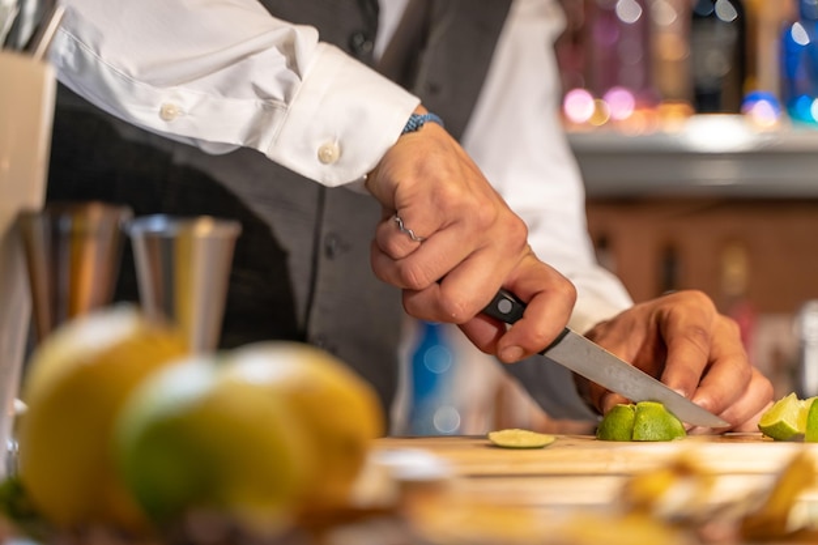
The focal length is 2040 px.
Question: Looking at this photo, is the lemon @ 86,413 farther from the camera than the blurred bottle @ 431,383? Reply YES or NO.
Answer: NO

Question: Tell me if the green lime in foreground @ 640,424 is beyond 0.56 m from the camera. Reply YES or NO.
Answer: YES

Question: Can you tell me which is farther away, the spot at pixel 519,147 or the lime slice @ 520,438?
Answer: The spot at pixel 519,147

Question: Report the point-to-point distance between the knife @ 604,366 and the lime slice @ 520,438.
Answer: 0.13 m

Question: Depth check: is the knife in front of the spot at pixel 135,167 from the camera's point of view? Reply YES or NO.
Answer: YES

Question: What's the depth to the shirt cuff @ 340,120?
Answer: 1.28 m

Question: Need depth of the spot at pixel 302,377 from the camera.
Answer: 0.85 m

